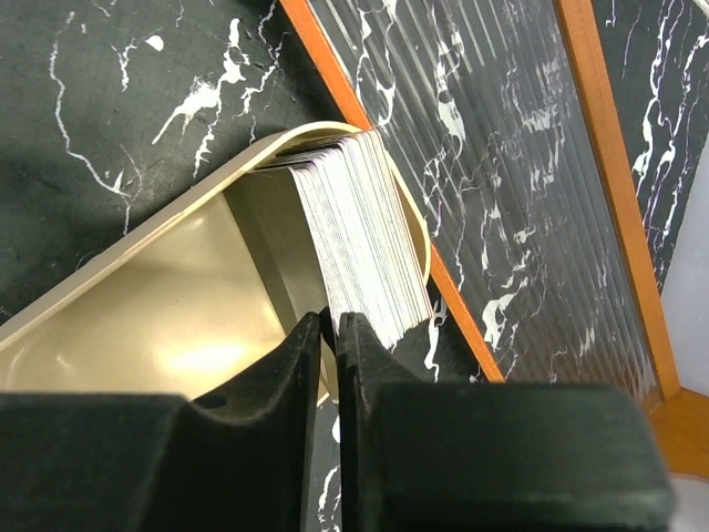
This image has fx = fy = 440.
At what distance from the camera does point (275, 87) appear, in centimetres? 19.9 centimetres
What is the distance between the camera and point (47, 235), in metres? 0.165 metres
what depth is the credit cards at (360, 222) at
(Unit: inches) 6.5 inches
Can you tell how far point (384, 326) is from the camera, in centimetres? 17.9 centimetres
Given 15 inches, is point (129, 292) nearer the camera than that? yes
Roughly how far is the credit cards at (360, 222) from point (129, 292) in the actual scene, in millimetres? 101 millimetres
